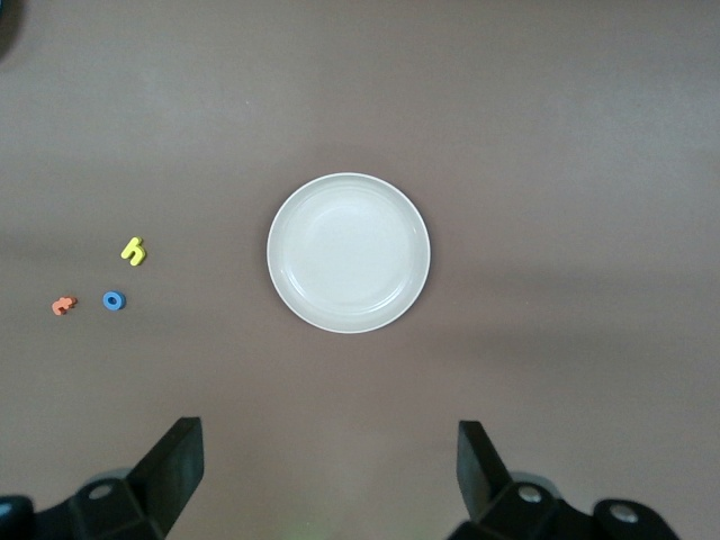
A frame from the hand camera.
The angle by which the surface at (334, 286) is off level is 2 degrees.
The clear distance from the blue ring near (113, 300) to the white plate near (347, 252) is 206 millimetres.
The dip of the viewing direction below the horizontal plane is 77 degrees.
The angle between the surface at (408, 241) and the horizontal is 20 degrees.
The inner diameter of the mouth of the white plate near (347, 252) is 186 millimetres.
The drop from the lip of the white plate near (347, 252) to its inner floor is 18 millimetres.
